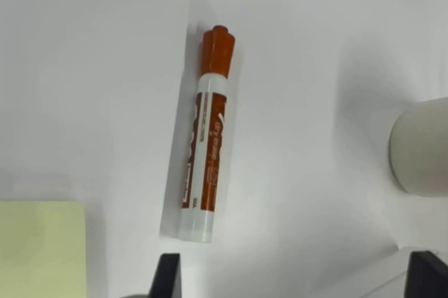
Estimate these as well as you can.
the marker grip opening:
0.6 in
the marker max extent:
4.6 in
viewer distance to the marker:
9.0 in
